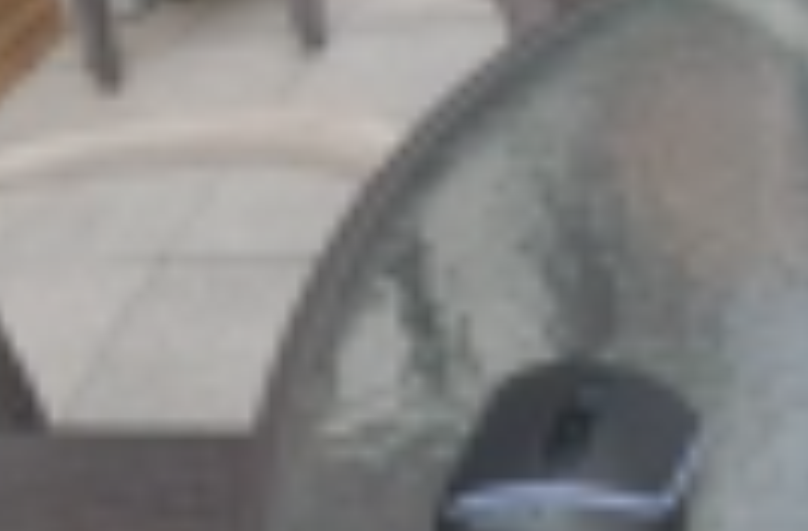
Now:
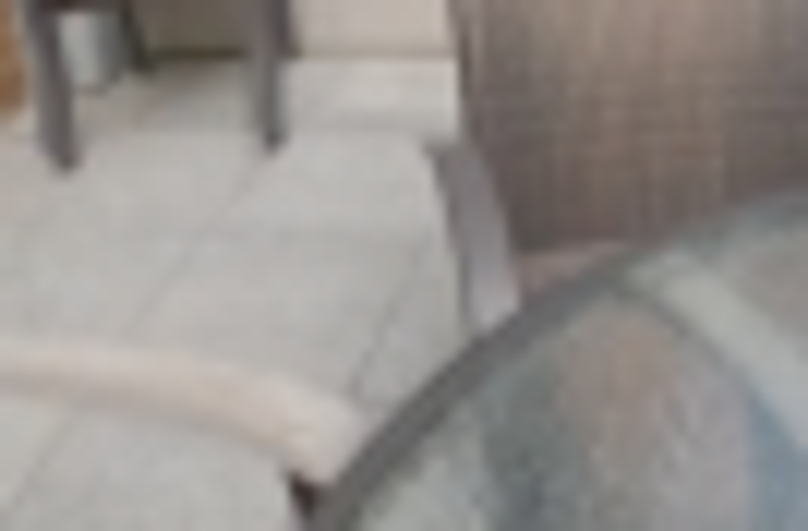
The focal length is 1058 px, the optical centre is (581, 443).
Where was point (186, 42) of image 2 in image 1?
out of view
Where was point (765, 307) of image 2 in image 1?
out of view
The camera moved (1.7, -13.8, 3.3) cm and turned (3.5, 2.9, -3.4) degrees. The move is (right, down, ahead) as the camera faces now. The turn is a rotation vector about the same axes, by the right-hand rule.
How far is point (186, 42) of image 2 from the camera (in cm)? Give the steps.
Match in image 1: out of view, so can't triangulate
Depth ≈ 269.2 cm
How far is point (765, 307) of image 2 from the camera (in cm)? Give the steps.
Match in image 1: out of view, so can't triangulate
Depth ≈ 51.9 cm
